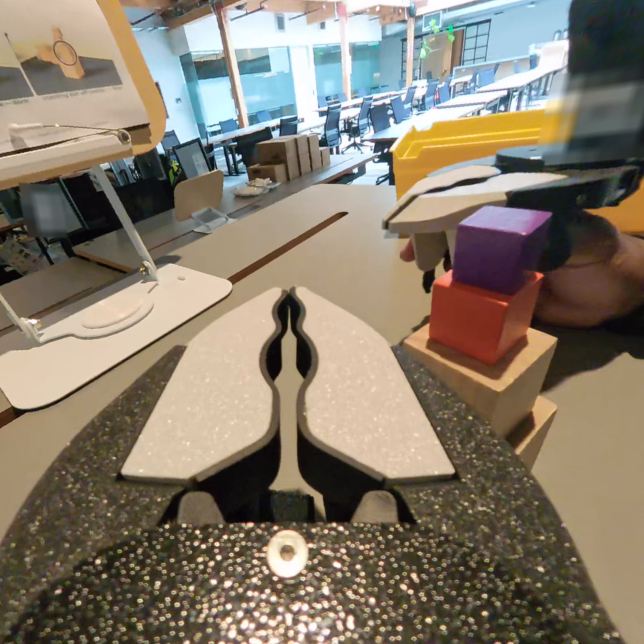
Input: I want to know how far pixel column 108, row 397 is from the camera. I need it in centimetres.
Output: Approx. 25.3 cm.
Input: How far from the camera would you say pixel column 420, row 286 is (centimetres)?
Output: Approx. 34.8 cm.
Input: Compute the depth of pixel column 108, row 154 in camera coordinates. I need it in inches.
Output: Approx. 13.1 in.
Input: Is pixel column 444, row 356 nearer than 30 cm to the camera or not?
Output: Yes.
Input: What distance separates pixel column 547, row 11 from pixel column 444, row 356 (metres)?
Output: Approx. 7.549 m.
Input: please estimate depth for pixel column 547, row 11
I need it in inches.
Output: Approx. 208.5 in.
